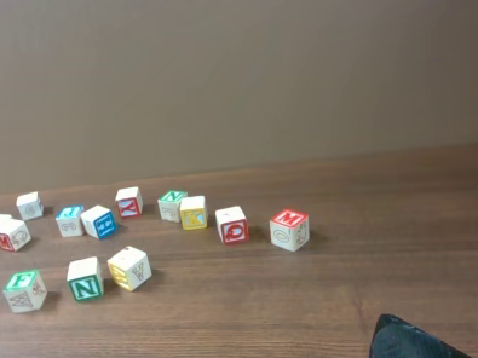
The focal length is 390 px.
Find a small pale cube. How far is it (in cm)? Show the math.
Position in the image: (85, 278)
Opposite edges: (81, 260), (88, 299)
Size in the image = √((88 - 81)² + (299 - 260)²) = 40 px
Real size ≈ 4.0 cm
Depth = focal length · real size / size in the image = 390 · 4.0 / 40 = 39.0 cm
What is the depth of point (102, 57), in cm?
56.7
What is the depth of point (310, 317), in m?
0.324
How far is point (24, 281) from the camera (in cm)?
39.4
